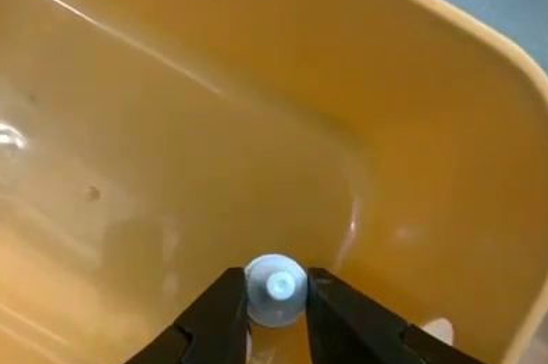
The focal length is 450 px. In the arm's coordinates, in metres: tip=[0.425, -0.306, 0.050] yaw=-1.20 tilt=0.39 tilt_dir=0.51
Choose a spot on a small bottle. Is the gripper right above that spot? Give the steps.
Small bottle: at (274, 290)
Going straight down, the gripper lands at: (280, 284)
Error right in the image ≈ -0.001 m
Error up in the image ≈ -0.001 m
Image right, in the arm's axes = (cos(yaw), sin(yaw)) = (cos(-1.20), sin(-1.20)) = (0.362, -0.932)
Image up, in the arm's axes = (-sin(yaw), cos(yaw)) = (0.932, 0.362)
Move = error right × image right + error up × image up = -0.001 × (0.362, -0.932) + (-0.001) × (0.932, 0.362) = (-0.001, 0.001) m
Target = tip + move = (0.425, -0.306) + (-0.001, 0.001) = (0.424, -0.305) m
Distance to move = √((-0.001)² + 0.001²) = 0.001 m
Lined up (within 0.02 m)? 0.001 < 0.02, so yes
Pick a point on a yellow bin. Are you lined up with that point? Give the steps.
Yellow bin: at (452, 138)
Going straight down, the gripper lands at: (280, 284)
Error right in the image ≈ 0.043 m
Error up in the image ≈ 0.036 m
Image right, in the arm's axes = (cos(yaw), sin(yaw)) = (cos(-1.20), sin(-1.20)) = (0.362, -0.932)
Image up, in the arm's axes = (-sin(yaw), cos(yaw)) = (0.932, 0.362)
Move = error right × image right + error up × image up = 0.043 × (0.362, -0.932) + 0.036 × (0.932, 0.362) = (0.049, -0.027) m
Target = tip + move = (0.425, -0.306) + (0.049, -0.027) = (0.474, -0.333) m
Distance to move = √(0.049² + (-0.027)²) = 0.056 m
Lined up (within 0.02 m)? 0.056 ≥ 0.02, so no
